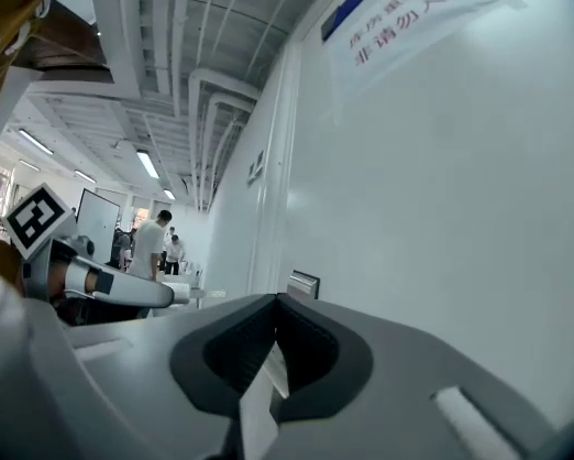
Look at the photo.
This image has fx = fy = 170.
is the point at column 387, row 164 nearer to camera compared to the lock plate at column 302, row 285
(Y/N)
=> Y
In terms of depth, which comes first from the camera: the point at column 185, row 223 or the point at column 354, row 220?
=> the point at column 354, row 220
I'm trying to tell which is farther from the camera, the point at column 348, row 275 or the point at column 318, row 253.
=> the point at column 318, row 253
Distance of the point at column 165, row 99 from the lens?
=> ~99.5 centimeters
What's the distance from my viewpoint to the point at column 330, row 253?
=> ~21.9 centimeters
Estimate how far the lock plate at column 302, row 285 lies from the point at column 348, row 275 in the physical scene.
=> ~8.3 centimeters
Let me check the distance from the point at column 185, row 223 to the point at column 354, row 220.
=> ~345.6 centimeters
